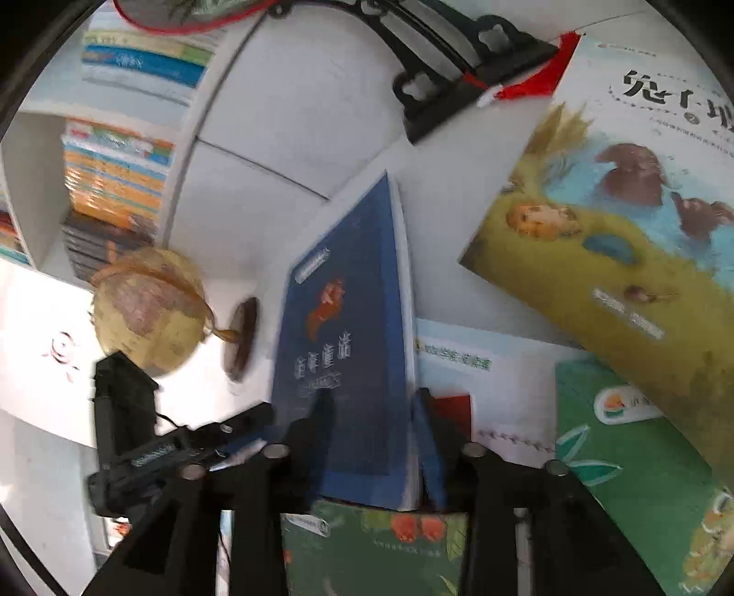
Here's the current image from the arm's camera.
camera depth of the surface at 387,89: 0.177 m
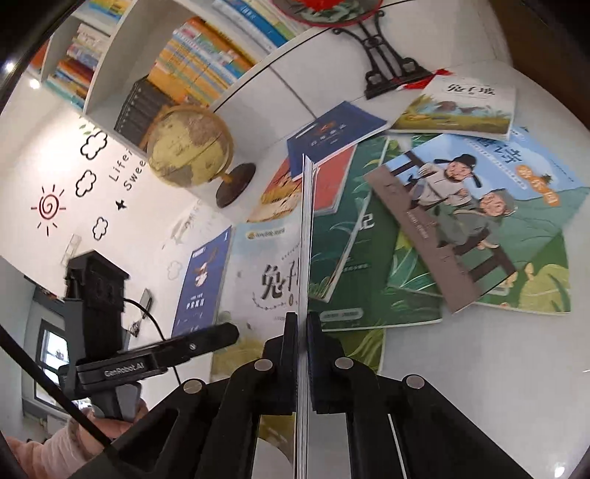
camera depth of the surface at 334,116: 0.384 m
